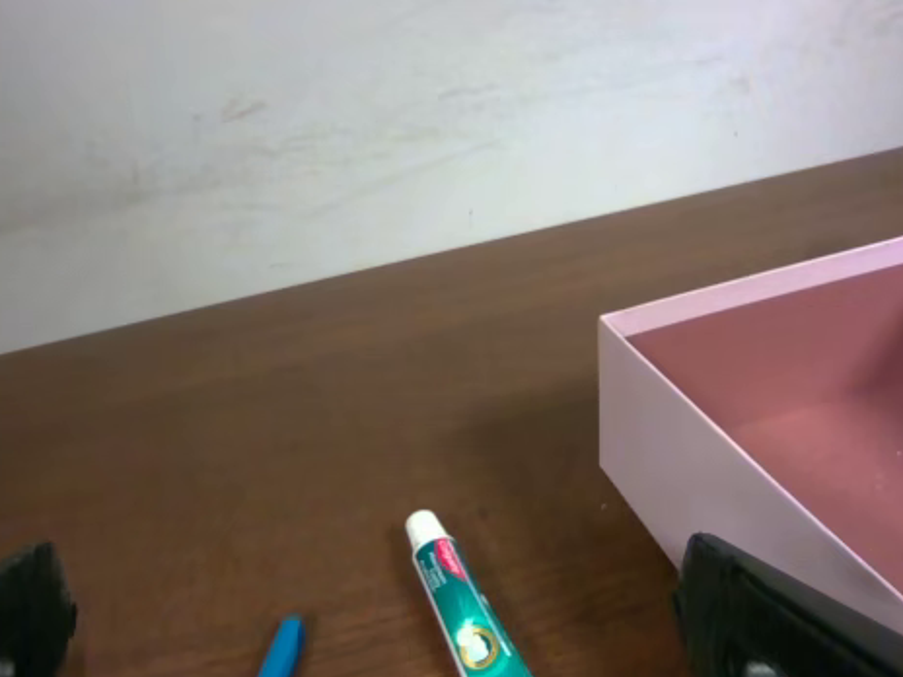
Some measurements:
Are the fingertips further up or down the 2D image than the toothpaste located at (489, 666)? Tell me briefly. In the 2D image, the fingertips appear further up.
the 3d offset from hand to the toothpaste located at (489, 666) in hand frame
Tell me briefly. Approximately 42 millimeters right, 137 millimeters down and 88 millimeters forward.
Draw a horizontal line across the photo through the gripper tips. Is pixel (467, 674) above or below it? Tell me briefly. Pixel (467, 674) appears below the gripper tips in the photo.
